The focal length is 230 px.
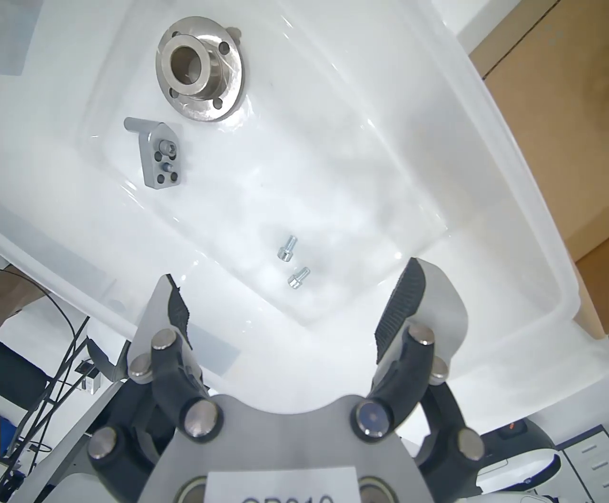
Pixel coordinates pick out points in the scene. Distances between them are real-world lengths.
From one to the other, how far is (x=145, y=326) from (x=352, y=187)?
0.523 feet

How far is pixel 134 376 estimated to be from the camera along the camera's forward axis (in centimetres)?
7.5

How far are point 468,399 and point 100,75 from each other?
53.7 centimetres

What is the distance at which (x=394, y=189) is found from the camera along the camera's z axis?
17.9cm

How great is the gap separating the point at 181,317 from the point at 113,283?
207mm

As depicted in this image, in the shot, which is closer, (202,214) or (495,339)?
(202,214)

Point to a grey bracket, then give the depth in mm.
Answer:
(159,153), 164 mm

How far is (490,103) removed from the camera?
0.139 m

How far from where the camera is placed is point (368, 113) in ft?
0.502

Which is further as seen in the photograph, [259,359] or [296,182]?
[259,359]

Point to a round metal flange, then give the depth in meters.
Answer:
(201, 73), 0.137 meters

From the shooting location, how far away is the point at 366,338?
10.37 inches

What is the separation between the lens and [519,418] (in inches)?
12.54

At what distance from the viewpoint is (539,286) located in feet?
0.674

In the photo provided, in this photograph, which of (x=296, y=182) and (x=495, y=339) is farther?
(x=495, y=339)

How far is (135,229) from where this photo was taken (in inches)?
8.40

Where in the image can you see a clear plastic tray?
(524,191)

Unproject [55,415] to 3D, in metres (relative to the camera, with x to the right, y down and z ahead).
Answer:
(-1.432, 0.981, 1.210)

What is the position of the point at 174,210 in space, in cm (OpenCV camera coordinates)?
(-10.9, -3.4, 20.1)

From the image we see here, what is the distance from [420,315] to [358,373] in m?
0.256
